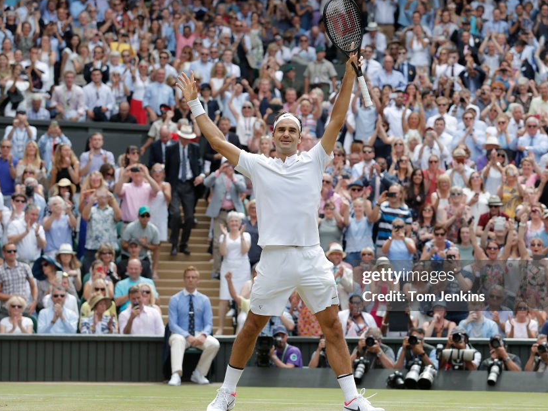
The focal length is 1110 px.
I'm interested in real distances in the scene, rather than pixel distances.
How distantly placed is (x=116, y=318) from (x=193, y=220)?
3.62 meters

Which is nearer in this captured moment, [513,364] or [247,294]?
[513,364]

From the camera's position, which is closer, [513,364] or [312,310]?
[312,310]

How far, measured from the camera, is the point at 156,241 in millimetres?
17645

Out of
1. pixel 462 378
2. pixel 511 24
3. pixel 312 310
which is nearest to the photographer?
pixel 312 310

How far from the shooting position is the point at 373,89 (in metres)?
21.2

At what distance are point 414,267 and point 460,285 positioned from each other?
73cm

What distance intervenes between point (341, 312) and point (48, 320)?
4077 millimetres

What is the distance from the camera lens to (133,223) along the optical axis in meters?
17.6

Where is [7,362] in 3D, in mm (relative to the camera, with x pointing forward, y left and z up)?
(15080, 3609, -2130)

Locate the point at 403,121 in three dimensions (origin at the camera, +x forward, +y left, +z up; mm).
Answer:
(20356, -2377, 1532)

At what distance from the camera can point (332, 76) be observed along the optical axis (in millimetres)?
23140

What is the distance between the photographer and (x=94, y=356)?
49.7 ft

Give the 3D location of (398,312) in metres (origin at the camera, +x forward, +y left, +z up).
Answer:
(15.01, -1.69, -1.44)

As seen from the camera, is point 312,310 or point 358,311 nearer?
point 312,310

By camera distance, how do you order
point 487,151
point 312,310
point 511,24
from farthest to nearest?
point 511,24 > point 487,151 > point 312,310

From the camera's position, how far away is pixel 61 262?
1671 centimetres

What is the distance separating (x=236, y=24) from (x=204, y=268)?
722 centimetres

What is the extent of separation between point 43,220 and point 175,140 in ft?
11.1

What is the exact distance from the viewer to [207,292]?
17851 millimetres

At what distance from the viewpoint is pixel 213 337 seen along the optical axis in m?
14.7

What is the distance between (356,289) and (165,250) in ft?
14.8

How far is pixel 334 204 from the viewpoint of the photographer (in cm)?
1754
